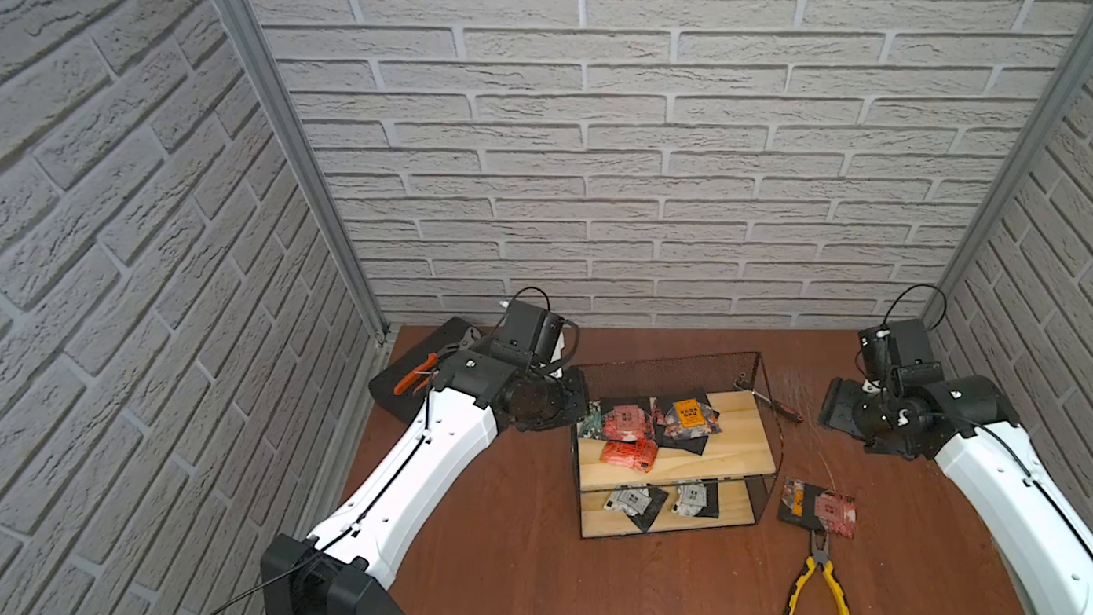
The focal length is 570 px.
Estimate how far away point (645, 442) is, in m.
0.850
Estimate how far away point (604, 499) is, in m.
0.951
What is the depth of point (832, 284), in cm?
118.3
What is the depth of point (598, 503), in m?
0.953
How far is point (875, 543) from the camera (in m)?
0.942
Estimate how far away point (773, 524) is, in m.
0.949
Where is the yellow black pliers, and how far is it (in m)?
(819, 540), 0.923 m
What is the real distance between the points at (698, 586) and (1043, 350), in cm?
66.7
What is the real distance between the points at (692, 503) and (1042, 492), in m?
0.550
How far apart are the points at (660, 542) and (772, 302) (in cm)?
58.2
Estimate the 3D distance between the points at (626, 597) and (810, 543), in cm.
31.0
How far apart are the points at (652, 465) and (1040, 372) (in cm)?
64.8
